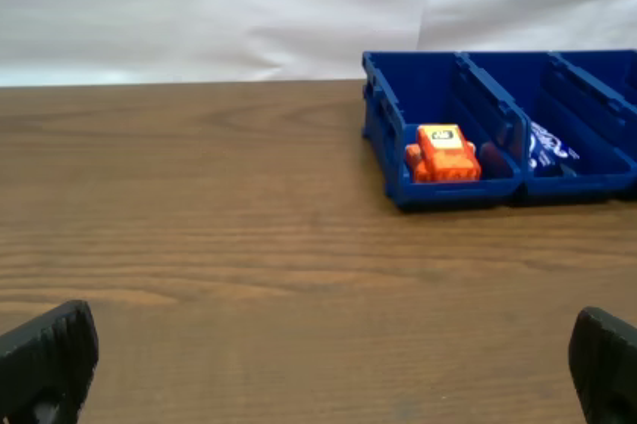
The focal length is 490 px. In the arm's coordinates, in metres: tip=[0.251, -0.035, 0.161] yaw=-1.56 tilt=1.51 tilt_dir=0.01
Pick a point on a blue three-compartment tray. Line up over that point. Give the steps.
Blue three-compartment tray: at (618, 105)
Spot straight below the gripper: below the picture
Error right in the picture ≈ 0.227 m
Error up in the picture ≈ 0.318 m
Picture right, in the arm's axes = (cos(yaw), sin(yaw)) = (cos(-1.56), sin(-1.56)) = (0.011, -1.000)
Picture up, in the arm's axes = (-sin(yaw), cos(yaw)) = (1.000, 0.011)
Move = error right × picture right + error up × picture up = 0.227 × (0.011, -1.000) + 0.318 × (1.000, 0.011) = (0.320, -0.224) m
New position = tip + move = (0.251, -0.035) + (0.320, -0.224) = (0.571, -0.259) m
Length of the move = √(0.320² + (-0.224)²) = 0.391 m
Lined up already (within 0.02 m)? 0.391 ≥ 0.02, so no
